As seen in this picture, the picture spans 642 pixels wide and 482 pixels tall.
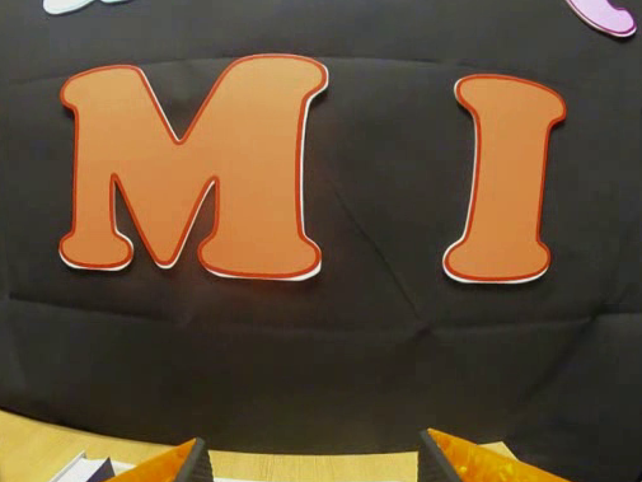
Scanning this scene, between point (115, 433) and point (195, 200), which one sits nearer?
point (195, 200)

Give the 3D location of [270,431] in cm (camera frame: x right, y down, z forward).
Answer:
(-7.6, 33.6, 56.6)

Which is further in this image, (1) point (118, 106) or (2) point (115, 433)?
(2) point (115, 433)

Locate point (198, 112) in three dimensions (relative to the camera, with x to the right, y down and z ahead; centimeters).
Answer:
(-14.1, -17.3, 44.1)

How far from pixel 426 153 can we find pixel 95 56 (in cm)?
46.2

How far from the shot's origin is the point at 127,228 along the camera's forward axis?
0.467 m

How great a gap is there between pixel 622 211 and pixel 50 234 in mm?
820

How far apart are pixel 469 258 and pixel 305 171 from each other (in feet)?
0.752

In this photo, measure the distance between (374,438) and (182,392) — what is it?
31.2cm

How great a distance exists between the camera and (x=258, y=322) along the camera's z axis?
0.496 meters

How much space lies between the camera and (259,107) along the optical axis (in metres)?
0.438

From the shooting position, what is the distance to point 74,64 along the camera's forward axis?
44.5 cm

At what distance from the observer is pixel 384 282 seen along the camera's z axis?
1.578ft

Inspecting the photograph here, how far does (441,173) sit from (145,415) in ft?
1.971

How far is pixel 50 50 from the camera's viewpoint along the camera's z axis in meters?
0.442

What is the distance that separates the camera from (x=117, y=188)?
459 millimetres

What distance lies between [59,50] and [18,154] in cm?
18.6

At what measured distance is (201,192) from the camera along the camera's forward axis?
17.88 inches

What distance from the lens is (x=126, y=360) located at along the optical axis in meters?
0.522

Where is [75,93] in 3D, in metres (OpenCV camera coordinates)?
(-0.325, -0.232, 0.443)

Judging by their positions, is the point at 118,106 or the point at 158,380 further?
the point at 158,380
